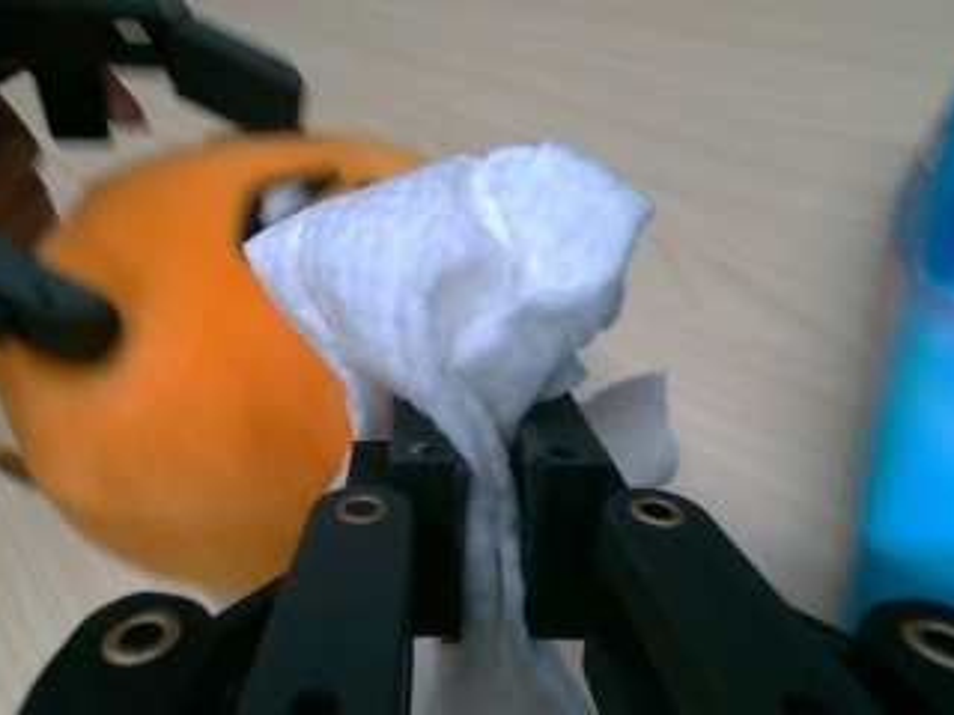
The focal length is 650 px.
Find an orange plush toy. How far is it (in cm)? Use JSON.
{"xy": [183, 436], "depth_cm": 12.5}
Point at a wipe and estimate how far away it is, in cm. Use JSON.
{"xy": [442, 275], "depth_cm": 8.3}
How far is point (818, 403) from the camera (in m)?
0.181
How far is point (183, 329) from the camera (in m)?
0.127
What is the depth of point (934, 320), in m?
0.130
